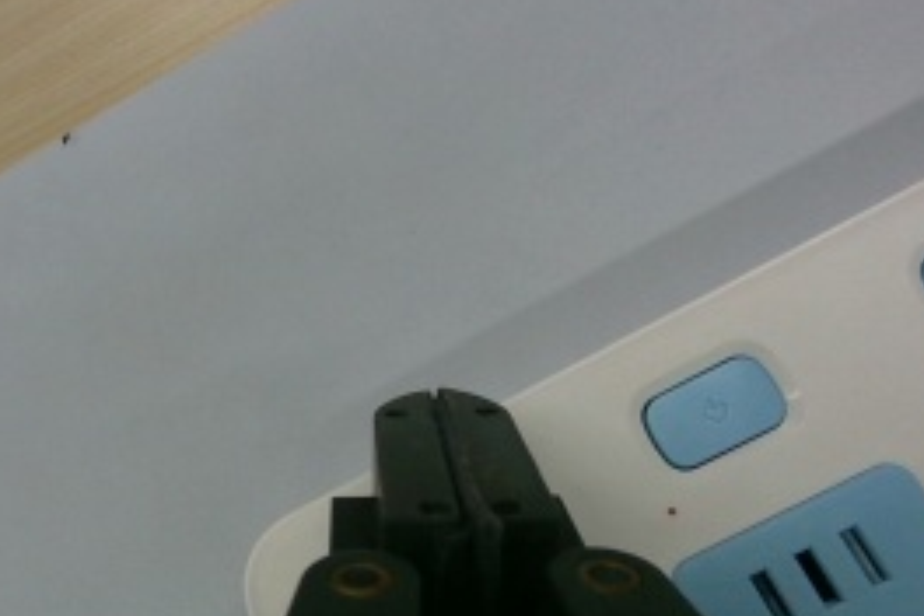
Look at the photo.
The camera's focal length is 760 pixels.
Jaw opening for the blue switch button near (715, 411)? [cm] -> Maybe 1.1 centimetres.
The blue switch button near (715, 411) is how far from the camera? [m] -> Roughly 0.105 metres from the viewpoint.
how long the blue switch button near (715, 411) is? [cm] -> 1.8 centimetres.
